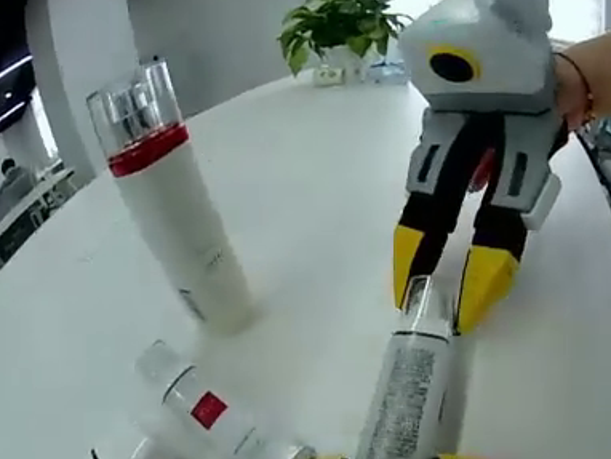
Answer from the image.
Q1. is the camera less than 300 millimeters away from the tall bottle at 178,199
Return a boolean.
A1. true

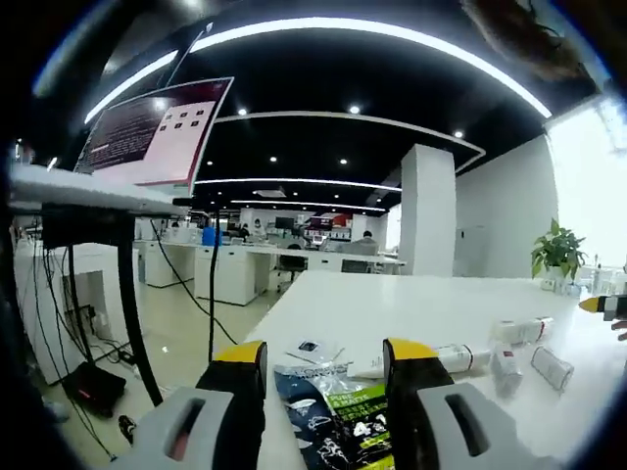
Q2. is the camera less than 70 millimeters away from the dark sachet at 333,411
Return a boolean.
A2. false

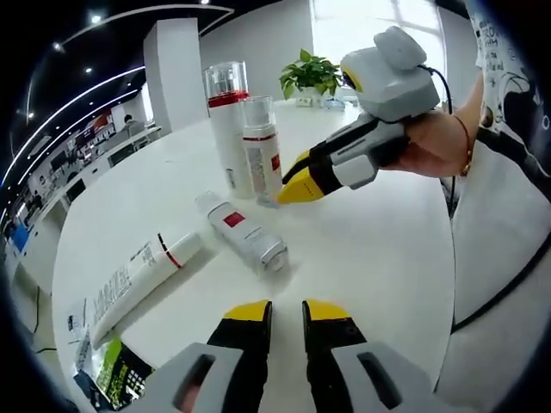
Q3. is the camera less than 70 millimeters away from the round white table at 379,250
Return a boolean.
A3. false

